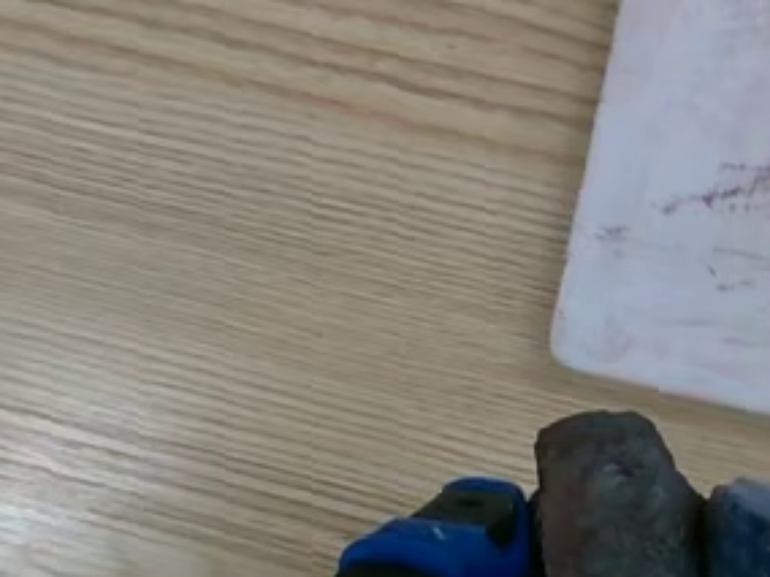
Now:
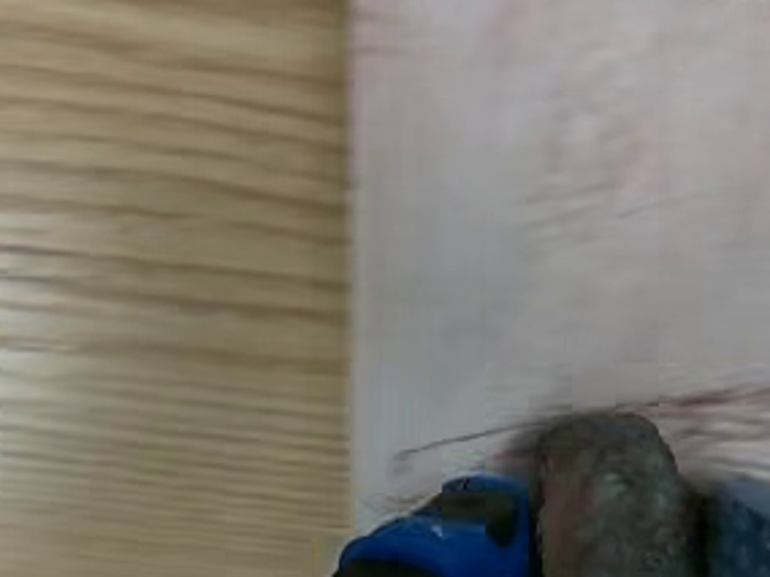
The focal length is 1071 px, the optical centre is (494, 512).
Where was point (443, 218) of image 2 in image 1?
[676, 24]
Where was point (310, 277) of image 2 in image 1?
[566, 92]
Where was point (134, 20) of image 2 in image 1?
out of view
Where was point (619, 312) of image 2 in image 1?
out of view
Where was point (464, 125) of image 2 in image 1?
out of view
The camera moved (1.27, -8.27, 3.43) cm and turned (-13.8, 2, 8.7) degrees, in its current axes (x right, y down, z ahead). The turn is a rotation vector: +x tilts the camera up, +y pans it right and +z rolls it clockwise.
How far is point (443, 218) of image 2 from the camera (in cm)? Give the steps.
Same point in image 1: (676, 24)
Lens distortion: small
With the camera's turn undone = (676, 24) rotated by (13.8, -2, -8.7) degrees = (555, -354)
Shift in y = -354 − 218 = -572 px
Pixels from centre = -354 − 512 = -866 px
Depth = (focal length × move down − pixels from centre × move ahead) / shift = (1071 × (-8.27) − (-866) × 3.43) / (-572) = (-8857.17 − (-2970.38)) / (-572) = -5886.79 / (-572) = 10.3 cm
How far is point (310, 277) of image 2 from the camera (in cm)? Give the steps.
Same point in image 1: (566, 92)
Lens distortion: small
With the camera's turn undone = (566, 92) rotated by (13.8, -2, -8.7) degrees = (441, -247)
Shift in y = -247 − 277 = -524 px
Pixels from centre = -247 − 512 = -759 px
Depth = (focal length × move down − pixels from centre × move ahead) / shift = (1071 × (-8.27) − (-759) × 3.43) / (-524) = (-8857.17 − (-2603.37)) / (-524) = -6253.8 / (-524) = 11.9 cm
